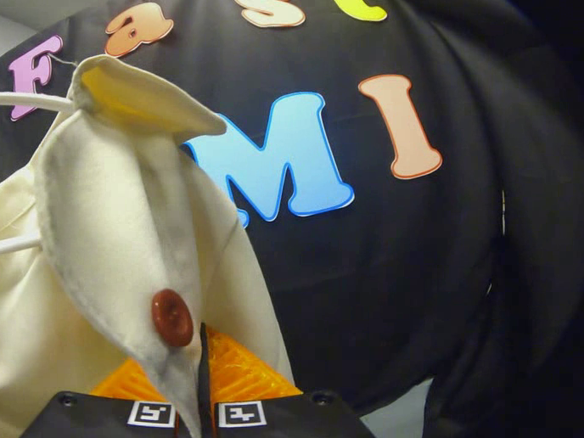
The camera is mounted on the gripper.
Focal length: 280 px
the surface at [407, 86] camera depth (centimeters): 60.5
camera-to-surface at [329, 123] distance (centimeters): 58.1
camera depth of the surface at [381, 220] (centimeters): 62.2
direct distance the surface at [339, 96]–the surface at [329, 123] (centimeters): 8.7
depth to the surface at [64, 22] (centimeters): 44.0
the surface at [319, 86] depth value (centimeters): 57.5
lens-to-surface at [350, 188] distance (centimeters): 59.7
